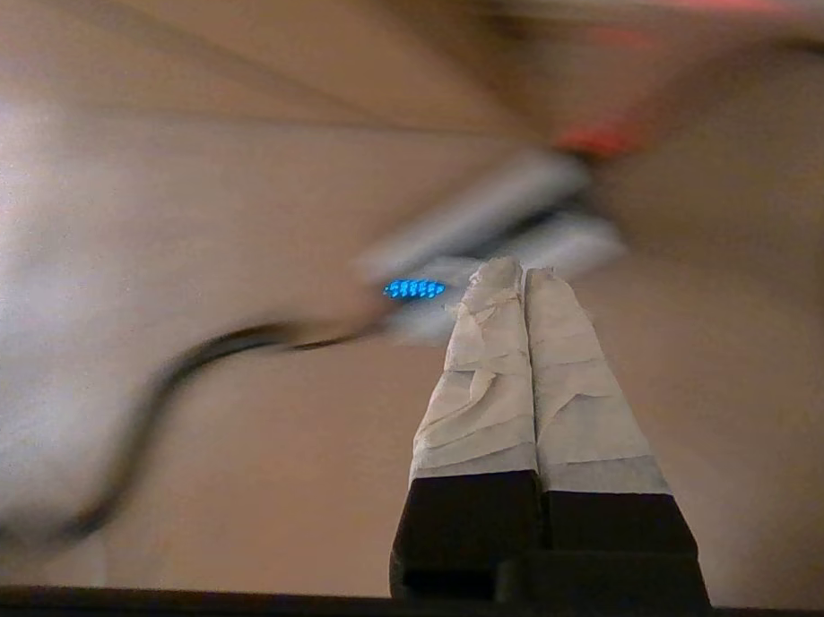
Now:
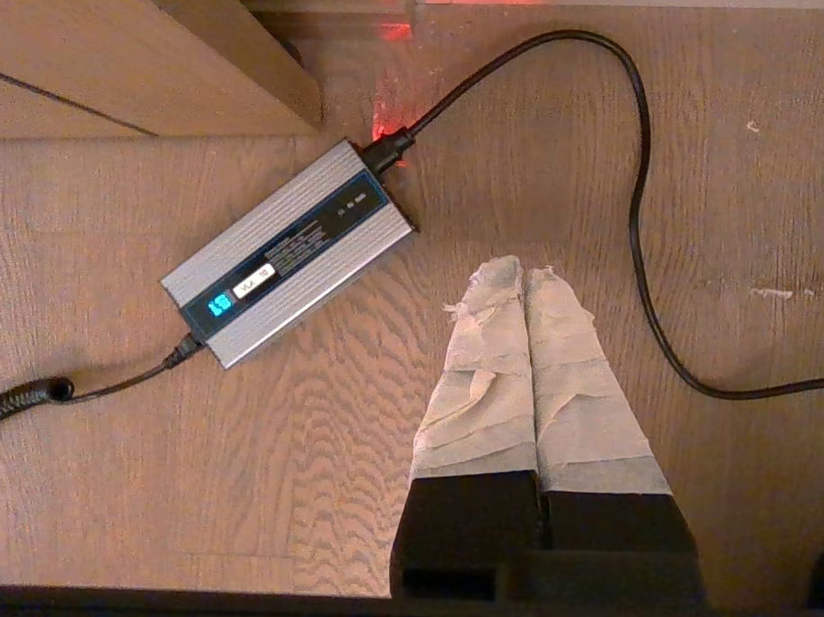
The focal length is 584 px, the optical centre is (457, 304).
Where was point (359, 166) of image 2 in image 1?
[566, 173]
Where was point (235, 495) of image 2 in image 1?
[402, 456]
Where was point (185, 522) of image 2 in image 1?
[357, 469]
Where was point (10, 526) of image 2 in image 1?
[225, 438]
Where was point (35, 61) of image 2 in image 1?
[308, 72]
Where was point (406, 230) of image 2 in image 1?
[601, 242]
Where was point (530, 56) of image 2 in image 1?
[766, 70]
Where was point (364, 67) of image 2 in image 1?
[584, 71]
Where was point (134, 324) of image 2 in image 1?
[340, 289]
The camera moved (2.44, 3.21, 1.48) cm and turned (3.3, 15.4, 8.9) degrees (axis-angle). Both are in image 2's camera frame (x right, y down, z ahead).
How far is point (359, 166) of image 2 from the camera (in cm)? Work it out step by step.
Same point in image 1: (566, 173)
Lens distortion: small
Without the rotation = (566, 173) rotated by (-3.3, -15.4, -8.9) degrees = (389, 206)
Shift in y = 206 − 166 = 40 px
Pixels from centre = 206 − 304 = -98 px
Depth = (focal length × move down − pixels from centre × move ahead) / shift = (584 × 3.21 − (-98) × 1.48) / 40 = (1874.64 − (-145.04)) / 40 = 2019.68 / 40 = 50.5 cm
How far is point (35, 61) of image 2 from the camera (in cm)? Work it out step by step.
Same point in image 1: (308, 72)
Lens distortion: small
Without the rotation = (308, 72) rotated by (-3.3, -15.4, -8.9) degrees = (93, 126)
Shift in y = 126 − 61 = 65 px
Pixels from centre = 126 − 304 = -178 px
Depth = (focal length × move down − pixels from centre × move ahead) / shift = (584 × 3.21 − (-178) × 1.48) / 65 = (1874.64 − (-263.44)) / 65 = 2138.08 / 65 = 32.9 cm
